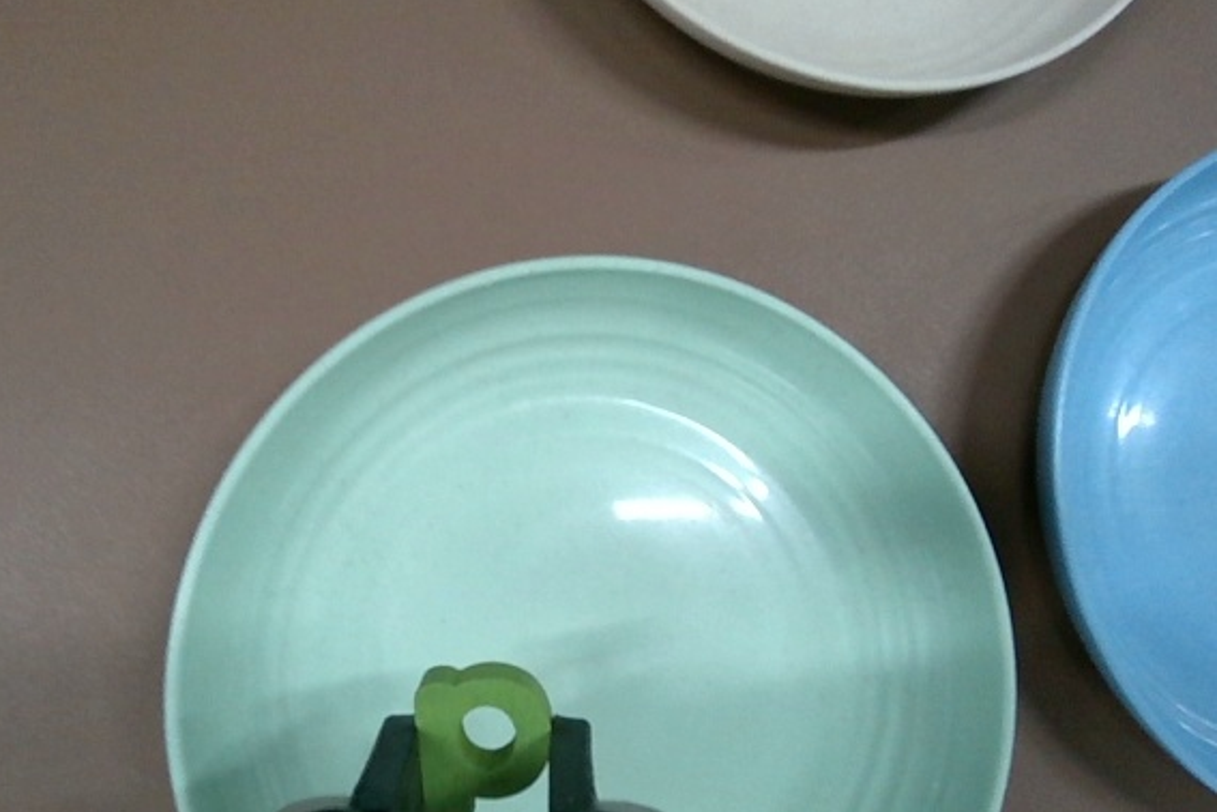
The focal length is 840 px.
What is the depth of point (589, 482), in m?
0.22
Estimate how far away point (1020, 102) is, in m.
0.25
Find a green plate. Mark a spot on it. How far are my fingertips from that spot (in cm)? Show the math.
Where the fingertips would meet: at (484, 792), depth ≈ 16.4 cm
Green plate: at (612, 477), depth ≈ 21.7 cm
Ahead = object depth - fingertip depth = 21.7 - 16.4 = 5.3 cm
Right of the fingertips ≈ 3.0 cm
Down from the fingertips ≈ -6.2 cm
Distance = √(ahead² + right² + down²) = √(5.3² + 3.0² + (-6.2)²) = 8.7 cm
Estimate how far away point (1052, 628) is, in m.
0.23
